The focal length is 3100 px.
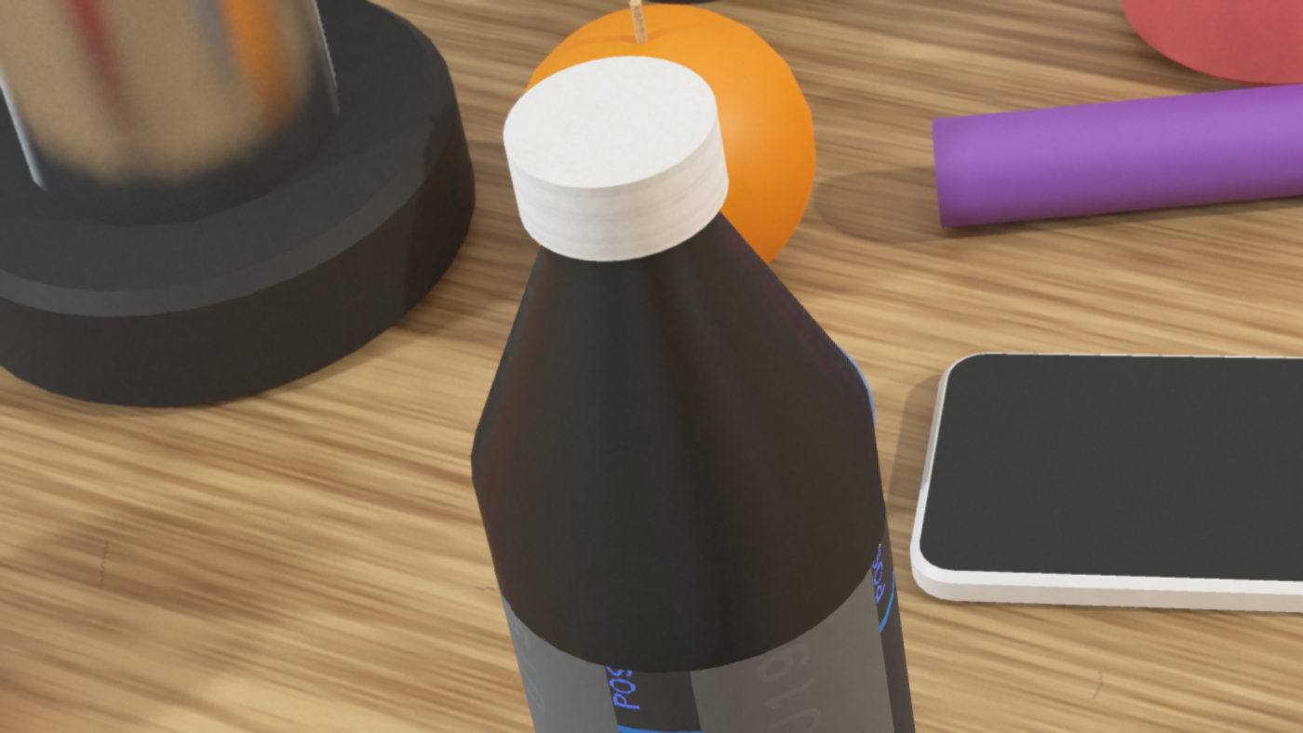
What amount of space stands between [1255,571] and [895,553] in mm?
75

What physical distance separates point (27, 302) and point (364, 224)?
0.077m

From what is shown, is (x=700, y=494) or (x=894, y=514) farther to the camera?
(x=894, y=514)

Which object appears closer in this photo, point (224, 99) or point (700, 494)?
point (700, 494)

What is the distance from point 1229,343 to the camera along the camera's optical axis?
0.673 meters

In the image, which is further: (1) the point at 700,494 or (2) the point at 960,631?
(2) the point at 960,631

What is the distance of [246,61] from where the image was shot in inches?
26.97

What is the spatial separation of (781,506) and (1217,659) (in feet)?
0.605

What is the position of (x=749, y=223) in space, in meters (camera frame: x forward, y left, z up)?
(0.677, -0.021, 0.031)

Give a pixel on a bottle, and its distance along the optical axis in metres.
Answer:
[676,444], 0.442 metres

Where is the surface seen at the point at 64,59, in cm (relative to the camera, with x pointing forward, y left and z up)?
(67.4, 12.7, 6.7)

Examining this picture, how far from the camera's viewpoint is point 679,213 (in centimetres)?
42.7

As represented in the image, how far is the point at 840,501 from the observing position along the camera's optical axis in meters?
0.456

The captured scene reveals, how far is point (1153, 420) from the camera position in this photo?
25.43 inches

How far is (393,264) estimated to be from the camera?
70.5cm

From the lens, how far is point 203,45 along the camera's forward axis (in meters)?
0.675

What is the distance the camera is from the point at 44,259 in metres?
0.699

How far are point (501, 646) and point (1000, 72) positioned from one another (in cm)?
21.2
